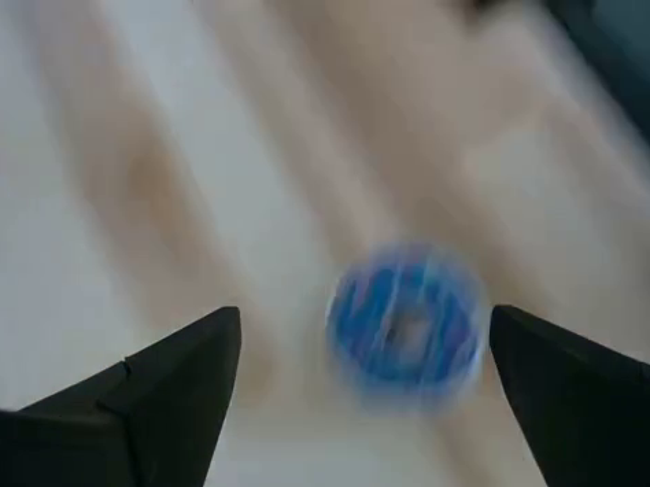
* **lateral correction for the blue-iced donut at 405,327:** 1.0 cm to the right.
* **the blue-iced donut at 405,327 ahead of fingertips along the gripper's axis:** 0.6 cm.
